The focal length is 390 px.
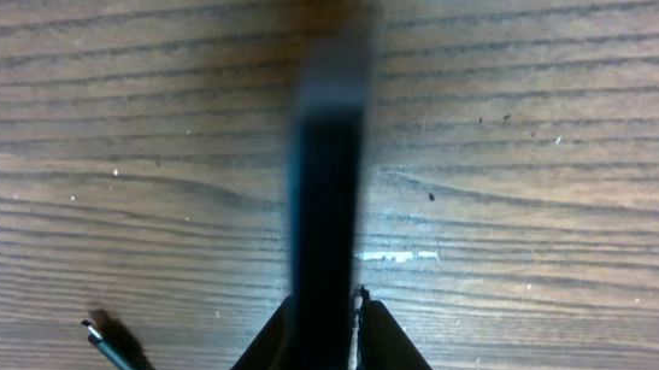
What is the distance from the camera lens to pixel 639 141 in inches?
4.39

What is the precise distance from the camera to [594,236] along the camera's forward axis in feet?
0.418

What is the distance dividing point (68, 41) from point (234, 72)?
46 mm

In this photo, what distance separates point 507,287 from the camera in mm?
139

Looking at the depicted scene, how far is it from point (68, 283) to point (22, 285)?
18mm

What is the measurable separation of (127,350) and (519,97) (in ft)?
0.575

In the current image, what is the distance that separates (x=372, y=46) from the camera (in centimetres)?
10.3

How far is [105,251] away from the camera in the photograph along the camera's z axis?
0.141m

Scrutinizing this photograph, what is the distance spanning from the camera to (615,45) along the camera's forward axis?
100 millimetres

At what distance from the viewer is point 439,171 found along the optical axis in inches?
4.70

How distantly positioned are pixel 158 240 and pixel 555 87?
0.134 metres

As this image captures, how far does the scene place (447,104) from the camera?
0.110m

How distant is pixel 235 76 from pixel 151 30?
0.025 meters

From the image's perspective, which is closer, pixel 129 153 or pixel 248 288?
pixel 129 153

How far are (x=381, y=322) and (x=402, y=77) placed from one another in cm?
6.4

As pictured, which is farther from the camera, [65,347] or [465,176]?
[65,347]

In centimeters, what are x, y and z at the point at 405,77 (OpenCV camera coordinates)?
(2.1, -3.0, 10.7)

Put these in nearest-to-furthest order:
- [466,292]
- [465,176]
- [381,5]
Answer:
[381,5]
[465,176]
[466,292]

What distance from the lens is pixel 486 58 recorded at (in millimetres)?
103

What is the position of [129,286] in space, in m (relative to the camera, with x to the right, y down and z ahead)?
(-0.074, 0.038, 0.148)

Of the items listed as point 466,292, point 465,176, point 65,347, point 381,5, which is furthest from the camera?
point 65,347

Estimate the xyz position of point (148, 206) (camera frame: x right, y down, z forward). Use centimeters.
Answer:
(-6.0, 0.7, 13.1)

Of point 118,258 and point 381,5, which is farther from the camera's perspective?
point 118,258
